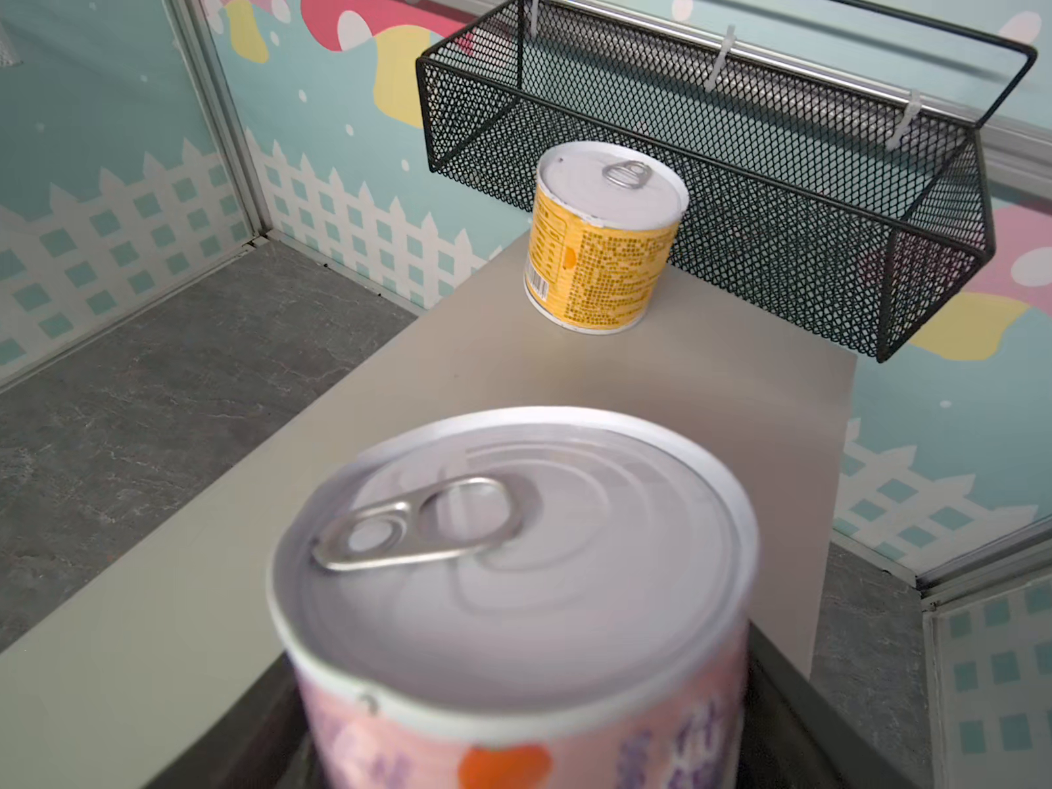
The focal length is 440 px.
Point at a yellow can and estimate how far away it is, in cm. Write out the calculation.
Location: (611, 198)
Opposite edges: (561, 325), (626, 148)
Span in pixels = sqrt((626 - 561)^2 + (325 - 148)^2) = 189 px
Physical span: about 9.4 cm
Distance from the camera = focal length * physical span / span in pixels = 440 * 9.4 / 189 = 21.9 cm
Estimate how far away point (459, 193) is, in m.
0.594
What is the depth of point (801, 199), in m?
0.242
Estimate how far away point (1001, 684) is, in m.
0.465
